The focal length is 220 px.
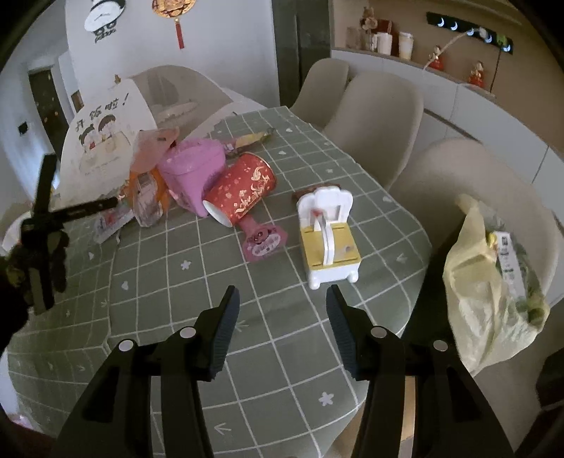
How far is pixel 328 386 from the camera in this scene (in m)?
0.160

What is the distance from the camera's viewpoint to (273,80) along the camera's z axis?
1.751 m

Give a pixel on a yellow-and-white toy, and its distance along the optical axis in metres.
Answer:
(330, 243), 0.194 metres

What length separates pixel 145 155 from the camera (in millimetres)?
218

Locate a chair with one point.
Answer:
(476, 176)

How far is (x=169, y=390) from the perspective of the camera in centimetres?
4.6

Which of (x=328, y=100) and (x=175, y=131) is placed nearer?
(x=175, y=131)

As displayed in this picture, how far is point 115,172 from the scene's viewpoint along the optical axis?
382 mm

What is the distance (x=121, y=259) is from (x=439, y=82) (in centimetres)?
110.7

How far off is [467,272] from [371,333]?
0.535 feet

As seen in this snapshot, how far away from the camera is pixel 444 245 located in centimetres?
26.7

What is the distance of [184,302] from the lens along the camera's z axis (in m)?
0.218

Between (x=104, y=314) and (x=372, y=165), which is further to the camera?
(x=372, y=165)

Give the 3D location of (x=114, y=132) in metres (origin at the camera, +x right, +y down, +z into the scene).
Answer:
(-0.396, -0.245, 0.355)

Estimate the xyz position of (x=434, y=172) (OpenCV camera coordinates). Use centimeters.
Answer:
(25.3, -10.7, 28.8)

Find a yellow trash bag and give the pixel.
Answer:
[494,285]

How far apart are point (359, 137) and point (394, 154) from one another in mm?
204

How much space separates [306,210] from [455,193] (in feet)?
0.892

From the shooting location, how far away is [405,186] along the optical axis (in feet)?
1.096

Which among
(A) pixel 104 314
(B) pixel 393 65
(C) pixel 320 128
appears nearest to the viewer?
(A) pixel 104 314
